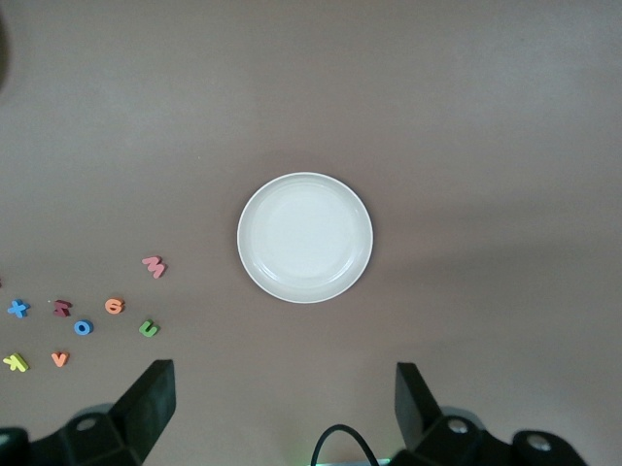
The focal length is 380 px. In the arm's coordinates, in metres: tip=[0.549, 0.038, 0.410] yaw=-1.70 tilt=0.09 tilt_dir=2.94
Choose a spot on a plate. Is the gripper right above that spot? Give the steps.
Plate: pixel (305, 235)
Where the gripper would land: (305, 218)
Error right in the image ≈ 0.001 m
Error up in the image ≈ -0.027 m
Image right, in the arm's axes = (cos(yaw), sin(yaw)) = (cos(-1.70), sin(-1.70)) = (-0.129, -0.992)
Image up, in the arm's axes = (-sin(yaw), cos(yaw)) = (0.992, -0.129)
Move = error right · image right + error up · image up = 0.001 · (-0.129, -0.992) + (-0.027) · (0.992, -0.129) = (-0.027, 0.002) m
New position = tip + move = (0.549, 0.038) + (-0.027, 0.002) = (0.522, 0.040) m
Distance to move = √((-0.027)² + 0.002²) = 0.027 m
Lined up (within 0.02 m)? 0.027 ≥ 0.02, so no
